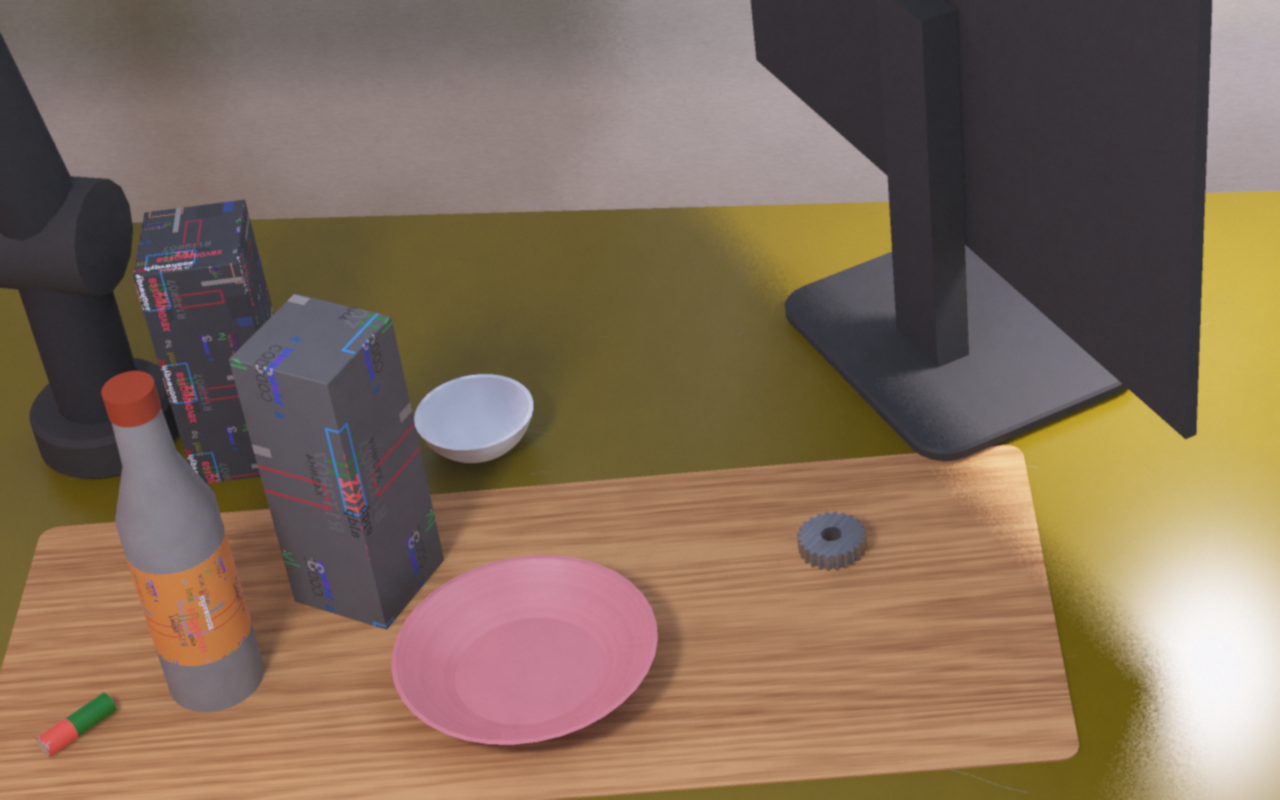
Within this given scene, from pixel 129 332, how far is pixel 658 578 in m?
0.509

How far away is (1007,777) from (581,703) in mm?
257

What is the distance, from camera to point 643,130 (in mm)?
2004

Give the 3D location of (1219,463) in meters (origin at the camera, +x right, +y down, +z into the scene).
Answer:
(0.373, 0.041, 1.586)

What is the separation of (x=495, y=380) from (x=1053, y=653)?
0.446 metres

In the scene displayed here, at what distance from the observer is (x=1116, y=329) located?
1.482 meters

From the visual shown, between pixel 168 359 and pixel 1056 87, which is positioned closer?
pixel 1056 87

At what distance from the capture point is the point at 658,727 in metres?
1.456

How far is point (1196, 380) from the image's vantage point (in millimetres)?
1429

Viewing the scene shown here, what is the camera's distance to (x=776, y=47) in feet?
5.912

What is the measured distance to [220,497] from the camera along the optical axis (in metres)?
1.673

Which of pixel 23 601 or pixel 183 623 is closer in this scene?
pixel 183 623

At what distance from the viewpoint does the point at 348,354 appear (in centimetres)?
144.6

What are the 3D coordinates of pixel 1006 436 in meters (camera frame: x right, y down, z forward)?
(0.241, 0.024, 1.621)

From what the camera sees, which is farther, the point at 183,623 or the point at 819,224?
the point at 819,224

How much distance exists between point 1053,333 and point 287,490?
1.781 feet

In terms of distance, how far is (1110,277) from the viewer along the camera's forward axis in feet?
4.806
